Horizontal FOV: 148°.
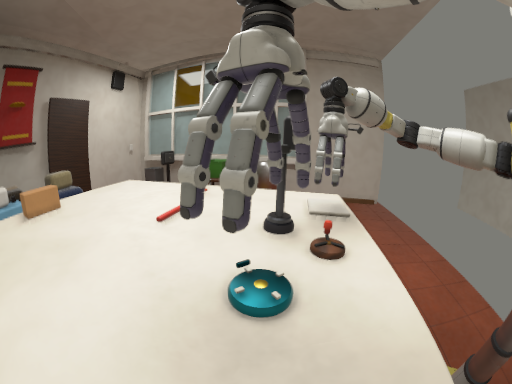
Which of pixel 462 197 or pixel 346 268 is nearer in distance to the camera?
pixel 346 268

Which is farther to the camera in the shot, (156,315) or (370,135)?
(370,135)

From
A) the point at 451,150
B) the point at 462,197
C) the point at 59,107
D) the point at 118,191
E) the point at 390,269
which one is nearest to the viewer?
the point at 390,269

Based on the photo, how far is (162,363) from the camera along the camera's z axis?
17.6cm

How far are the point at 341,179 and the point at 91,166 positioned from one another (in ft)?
17.314

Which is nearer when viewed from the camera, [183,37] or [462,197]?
[183,37]

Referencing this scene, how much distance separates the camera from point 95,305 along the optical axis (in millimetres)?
241

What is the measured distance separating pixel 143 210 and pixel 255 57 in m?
0.793

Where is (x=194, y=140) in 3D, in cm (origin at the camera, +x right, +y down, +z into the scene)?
(-6.5, -5.4, 19.8)

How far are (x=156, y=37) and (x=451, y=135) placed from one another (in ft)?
13.927

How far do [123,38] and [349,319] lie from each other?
14.580 feet

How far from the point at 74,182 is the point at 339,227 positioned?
4.262 meters

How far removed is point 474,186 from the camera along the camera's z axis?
2703mm

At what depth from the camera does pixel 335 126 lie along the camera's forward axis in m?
0.616

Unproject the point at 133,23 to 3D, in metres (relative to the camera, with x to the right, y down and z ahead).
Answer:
(-1.966, -2.704, 1.927)

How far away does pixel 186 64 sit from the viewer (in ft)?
12.681

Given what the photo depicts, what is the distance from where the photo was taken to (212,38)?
9.581 feet

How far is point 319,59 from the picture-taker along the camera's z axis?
333.4 centimetres

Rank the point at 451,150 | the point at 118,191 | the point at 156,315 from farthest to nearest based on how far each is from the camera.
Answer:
the point at 118,191
the point at 451,150
the point at 156,315

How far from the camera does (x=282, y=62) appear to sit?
0.621 feet

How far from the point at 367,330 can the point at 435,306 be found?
1560 millimetres

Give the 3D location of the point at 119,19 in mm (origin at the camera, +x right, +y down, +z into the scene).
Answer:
(-2099, -2652, 1694)

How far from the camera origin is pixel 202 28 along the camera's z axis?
2.524 metres
